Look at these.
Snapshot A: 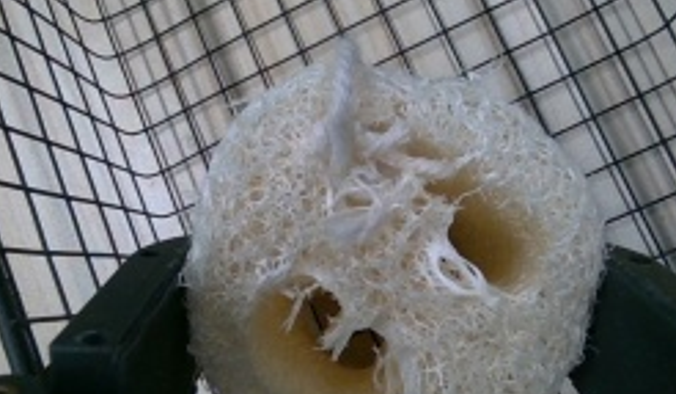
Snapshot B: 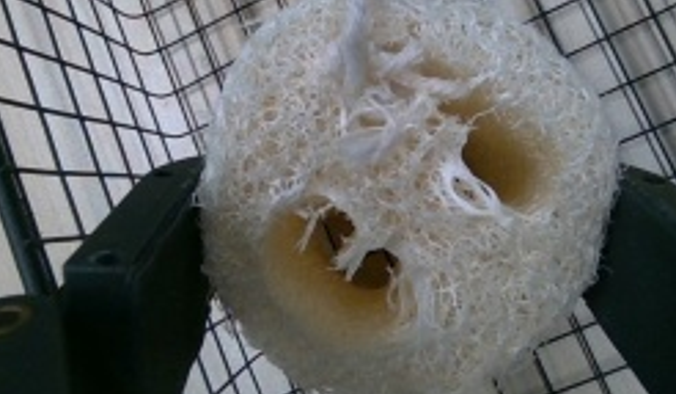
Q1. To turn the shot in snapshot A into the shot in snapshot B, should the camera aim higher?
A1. no

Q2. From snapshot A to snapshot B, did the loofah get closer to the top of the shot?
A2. yes

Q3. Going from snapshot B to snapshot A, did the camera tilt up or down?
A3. up

